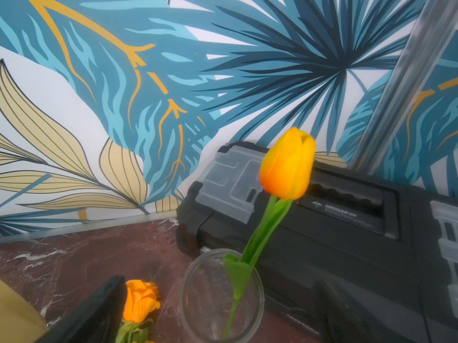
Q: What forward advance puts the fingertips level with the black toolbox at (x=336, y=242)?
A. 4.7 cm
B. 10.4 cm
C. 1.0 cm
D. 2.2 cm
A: B
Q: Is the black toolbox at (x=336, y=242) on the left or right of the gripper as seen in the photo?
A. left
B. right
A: B
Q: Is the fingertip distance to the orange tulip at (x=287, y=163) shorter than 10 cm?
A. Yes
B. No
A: A
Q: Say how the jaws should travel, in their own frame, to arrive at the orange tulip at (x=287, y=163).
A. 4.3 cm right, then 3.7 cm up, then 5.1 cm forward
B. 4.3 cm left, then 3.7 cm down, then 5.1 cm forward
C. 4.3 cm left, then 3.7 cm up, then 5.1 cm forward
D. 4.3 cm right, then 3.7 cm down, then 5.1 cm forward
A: A
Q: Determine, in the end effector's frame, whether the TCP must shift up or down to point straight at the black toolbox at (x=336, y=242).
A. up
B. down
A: B
